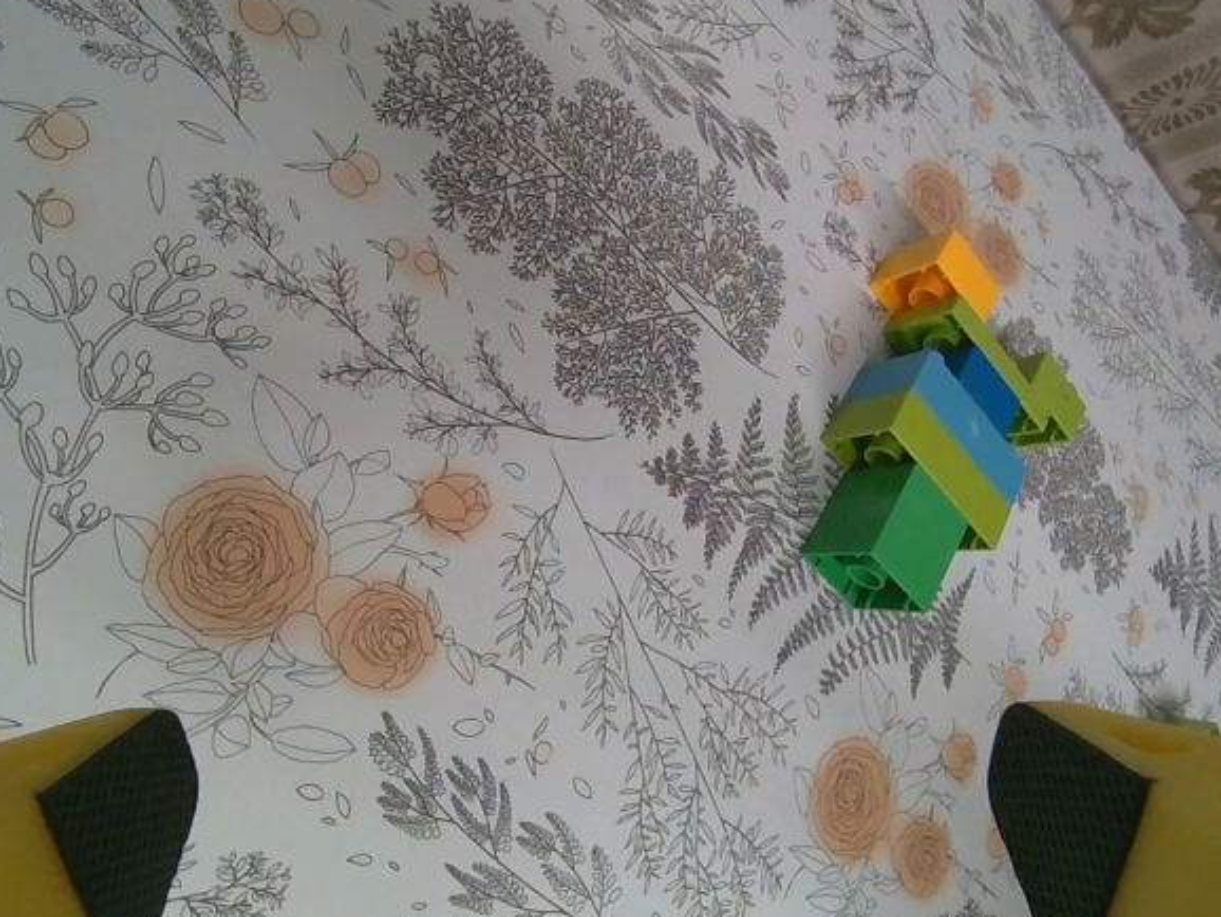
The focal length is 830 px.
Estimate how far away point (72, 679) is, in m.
0.18
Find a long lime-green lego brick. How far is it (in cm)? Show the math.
Location: (896, 415)
Edges: (845, 406), (1007, 516)
Size in the image = sqrt((1007 - 845)^2 + (516 - 406)^2) = 196 px
Physical size ≈ 6.8 cm
Depth = focal length * physical size / size in the image = 830 * 6.8 / 196 = 28.8 cm
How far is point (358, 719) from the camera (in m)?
0.21
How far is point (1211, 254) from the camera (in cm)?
46.1
